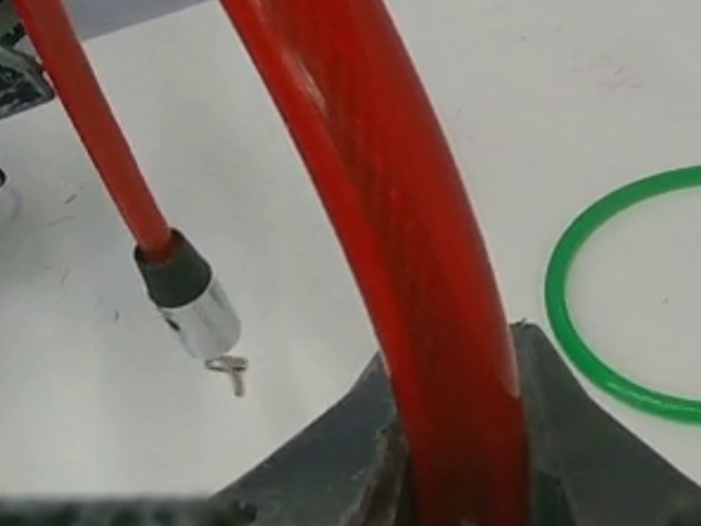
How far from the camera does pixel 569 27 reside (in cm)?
71.0

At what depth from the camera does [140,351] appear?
594mm

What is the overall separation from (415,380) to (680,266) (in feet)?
1.64

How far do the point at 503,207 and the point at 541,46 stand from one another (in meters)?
0.17

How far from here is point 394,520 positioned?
0.07 meters

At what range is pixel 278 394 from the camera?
552 mm

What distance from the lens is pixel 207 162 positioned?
2.271ft

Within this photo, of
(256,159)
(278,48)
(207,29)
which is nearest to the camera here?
(278,48)

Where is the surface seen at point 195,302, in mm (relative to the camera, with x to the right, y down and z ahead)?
(-56, 14, 352)

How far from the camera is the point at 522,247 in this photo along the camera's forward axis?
0.58 metres

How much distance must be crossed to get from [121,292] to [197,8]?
0.31 m

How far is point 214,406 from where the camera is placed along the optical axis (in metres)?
0.56

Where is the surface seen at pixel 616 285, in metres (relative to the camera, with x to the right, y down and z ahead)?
(0.163, 0.014, 0.549)

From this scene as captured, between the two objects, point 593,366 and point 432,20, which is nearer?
point 593,366

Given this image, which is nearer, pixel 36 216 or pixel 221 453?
pixel 221 453

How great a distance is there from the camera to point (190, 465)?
53.5cm

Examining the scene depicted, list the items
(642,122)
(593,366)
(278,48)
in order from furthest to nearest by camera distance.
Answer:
(642,122) > (593,366) > (278,48)

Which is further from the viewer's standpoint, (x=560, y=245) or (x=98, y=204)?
(x=98, y=204)

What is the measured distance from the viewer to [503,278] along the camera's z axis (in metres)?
0.57

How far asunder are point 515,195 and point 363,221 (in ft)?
1.78

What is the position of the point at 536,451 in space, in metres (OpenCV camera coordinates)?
(0.019, 0.019, 0.092)

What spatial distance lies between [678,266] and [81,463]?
0.37 meters

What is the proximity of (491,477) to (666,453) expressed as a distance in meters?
0.42
